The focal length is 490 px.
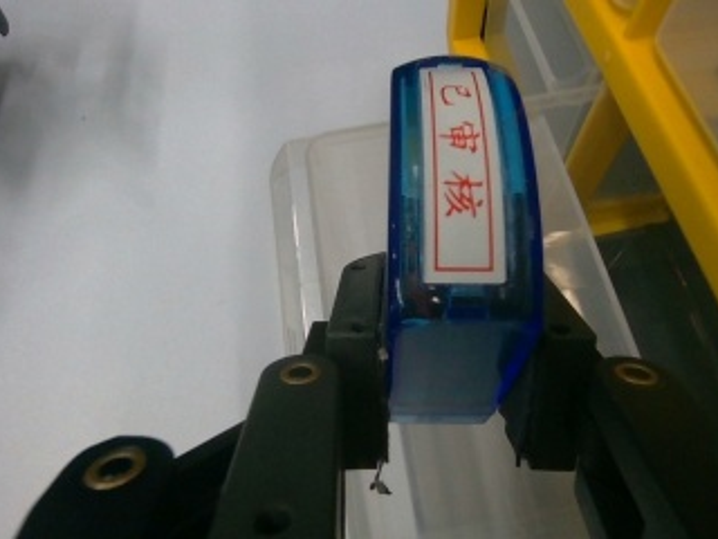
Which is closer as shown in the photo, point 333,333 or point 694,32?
point 333,333

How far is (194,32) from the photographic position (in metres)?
0.313

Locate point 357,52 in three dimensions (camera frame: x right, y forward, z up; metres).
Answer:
(0.000, 0.295, 0.131)

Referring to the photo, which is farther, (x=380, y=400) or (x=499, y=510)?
(x=499, y=510)

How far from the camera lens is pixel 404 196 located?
0.073m

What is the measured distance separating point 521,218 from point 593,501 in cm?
4.1

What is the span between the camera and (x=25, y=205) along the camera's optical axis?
26.4 centimetres

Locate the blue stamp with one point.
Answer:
(463, 241)

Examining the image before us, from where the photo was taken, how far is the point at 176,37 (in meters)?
0.312

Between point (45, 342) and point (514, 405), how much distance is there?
224mm

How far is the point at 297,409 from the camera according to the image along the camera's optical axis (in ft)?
0.212

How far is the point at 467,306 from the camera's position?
6.9 centimetres

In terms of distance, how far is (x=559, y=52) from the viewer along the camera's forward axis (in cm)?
15.0

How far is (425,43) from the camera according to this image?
294 mm

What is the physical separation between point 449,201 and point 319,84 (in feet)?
0.783

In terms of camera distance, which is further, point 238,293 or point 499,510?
point 238,293

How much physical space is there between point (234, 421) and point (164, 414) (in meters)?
0.030

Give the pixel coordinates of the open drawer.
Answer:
(330,236)

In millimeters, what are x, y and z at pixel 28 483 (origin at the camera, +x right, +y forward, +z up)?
(-132, 203, -86)
